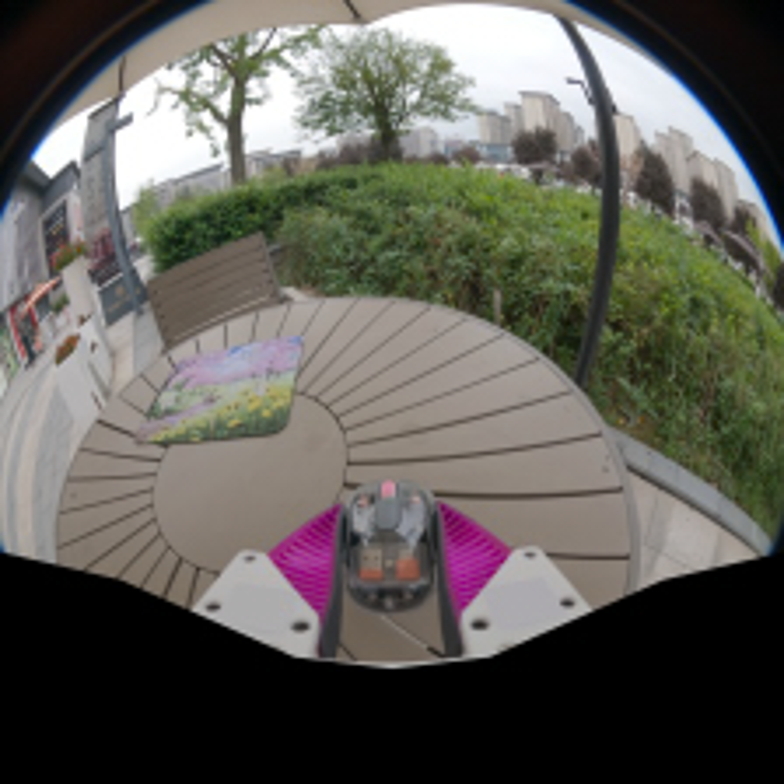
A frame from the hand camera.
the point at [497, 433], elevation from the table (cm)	0.0
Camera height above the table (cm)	24.6
